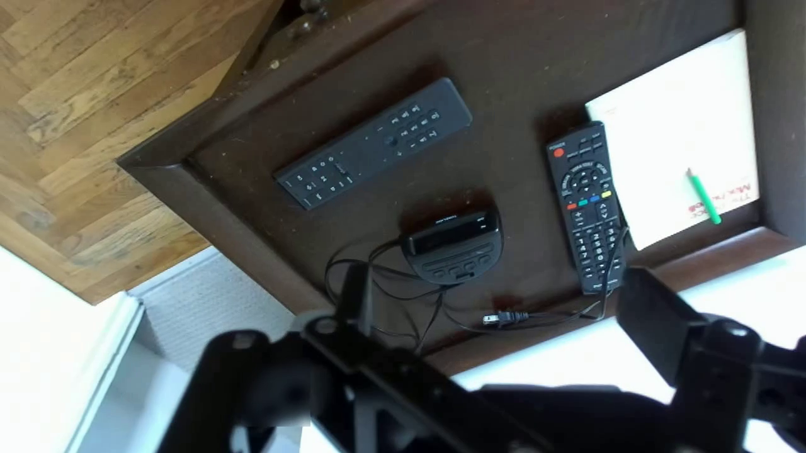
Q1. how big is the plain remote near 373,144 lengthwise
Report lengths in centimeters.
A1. Around 17 centimeters.

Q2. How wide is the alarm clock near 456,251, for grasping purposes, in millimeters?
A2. Around 90 millimeters.

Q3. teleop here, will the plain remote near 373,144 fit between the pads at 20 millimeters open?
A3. No.

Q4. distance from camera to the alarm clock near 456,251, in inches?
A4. Around 17 inches.

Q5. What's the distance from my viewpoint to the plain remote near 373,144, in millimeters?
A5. Around 377 millimeters.

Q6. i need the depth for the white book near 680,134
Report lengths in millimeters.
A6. Around 410 millimeters.

